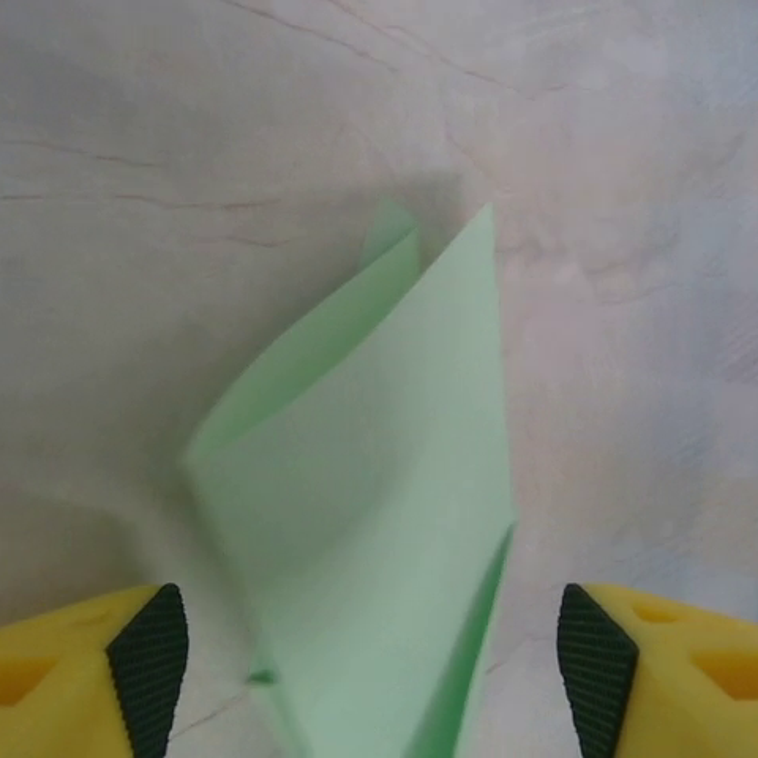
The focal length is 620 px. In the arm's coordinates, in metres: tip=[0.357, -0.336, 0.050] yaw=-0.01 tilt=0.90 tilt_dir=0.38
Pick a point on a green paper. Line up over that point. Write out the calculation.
Green paper: at (348, 466)
Going straight down, the gripper lands at: (248, 562)
Gap right in the picture ≈ 0.025 m
Gap up in the picture ≈ 0.013 m
Picture right, in the arm's axes = (cos(yaw), sin(yaw)) = (cos(-0.01), sin(-0.01)) = (1.000, -0.010)
Picture up, in the arm's axes = (-sin(yaw), cos(yaw)) = (0.010, 1.000)
Move = gap right * picture right + gap up * picture up = 0.025 * (1.000, -0.010) + 0.013 * (0.010, 1.000) = (0.025, 0.013) m
Target = tip + move = (0.357, -0.336) + (0.025, 0.013) = (0.382, -0.323) m
Length of the move = sqrt(0.025^2 + 0.013^2) = 0.028 m
Lined up already (within 0.02 m)? 0.028 >= 0.02, so no
